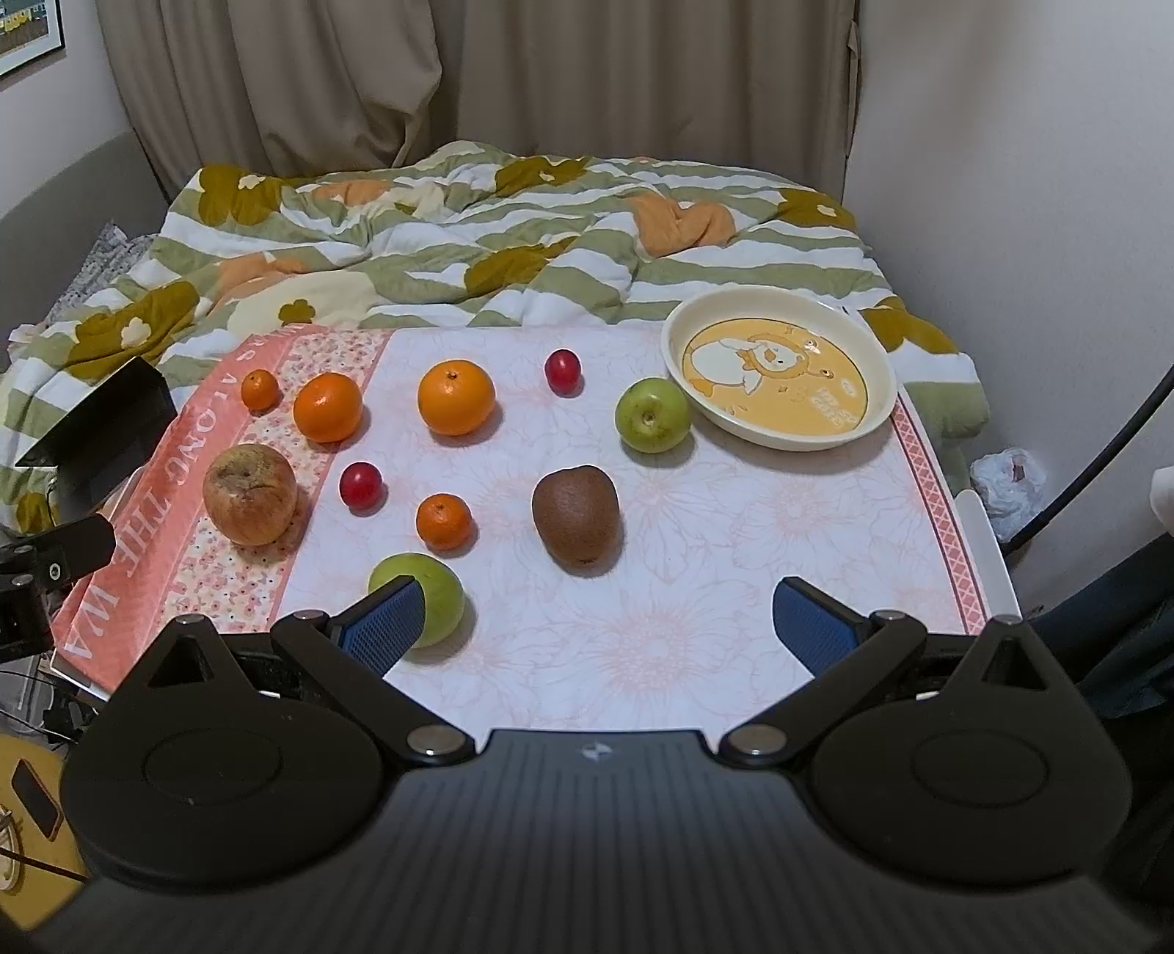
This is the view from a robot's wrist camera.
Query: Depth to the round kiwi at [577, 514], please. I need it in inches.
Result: 12.7
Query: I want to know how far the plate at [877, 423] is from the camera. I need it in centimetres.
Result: 36.8
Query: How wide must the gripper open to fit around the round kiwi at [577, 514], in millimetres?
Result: 52
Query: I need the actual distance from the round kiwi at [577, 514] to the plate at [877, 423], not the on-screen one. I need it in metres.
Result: 0.233
